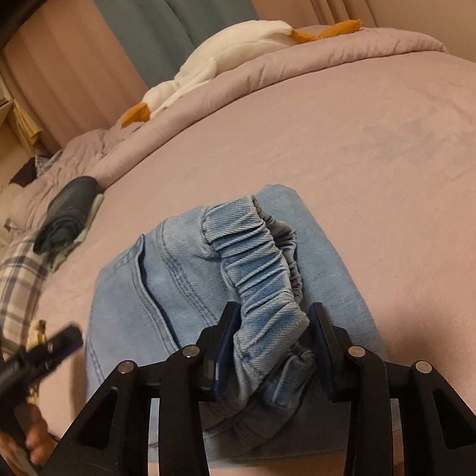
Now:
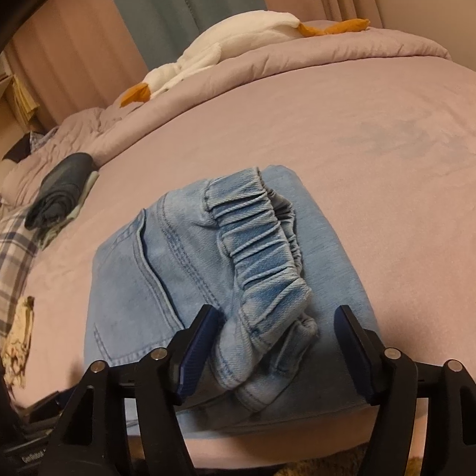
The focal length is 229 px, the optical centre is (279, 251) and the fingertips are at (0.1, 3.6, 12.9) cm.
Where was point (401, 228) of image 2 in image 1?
[417, 242]
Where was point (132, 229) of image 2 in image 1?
[132, 255]
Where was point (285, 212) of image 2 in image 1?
[286, 239]
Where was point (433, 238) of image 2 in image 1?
[451, 251]
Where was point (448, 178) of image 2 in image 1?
[462, 181]
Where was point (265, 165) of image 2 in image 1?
[264, 183]
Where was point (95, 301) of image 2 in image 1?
[95, 324]
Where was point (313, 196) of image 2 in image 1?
[316, 216]
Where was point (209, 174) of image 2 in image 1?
[209, 197]
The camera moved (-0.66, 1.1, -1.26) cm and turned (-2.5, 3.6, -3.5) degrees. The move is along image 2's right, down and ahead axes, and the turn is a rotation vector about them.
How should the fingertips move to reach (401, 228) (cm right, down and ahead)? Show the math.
Same point in image 1: (417, 242)
Lens distortion: too large to triangulate
Depth by eye ≈ 15.4 cm
Right of the camera ≈ 9.2 cm
Down from the camera ≈ -1.7 cm
Offset = (right, down, depth) − fingertips = (9.2, -1.7, 15.4) − (0.1, 3.6, 12.9) = (9.1, -5.3, 2.5) cm
Between the fingers? no
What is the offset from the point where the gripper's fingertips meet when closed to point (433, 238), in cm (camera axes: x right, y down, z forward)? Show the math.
Same point in image 1: (451, 251)
Lens distortion: too large to triangulate
Depth by eye ≈ 14.2 cm
Right of the camera ≈ 11.5 cm
Down from the camera ≈ -1.0 cm
Offset = (right, down, depth) − fingertips = (11.5, -1.0, 14.2) − (0.1, 3.6, 12.9) = (11.4, -4.6, 1.3) cm
Between the fingers? no
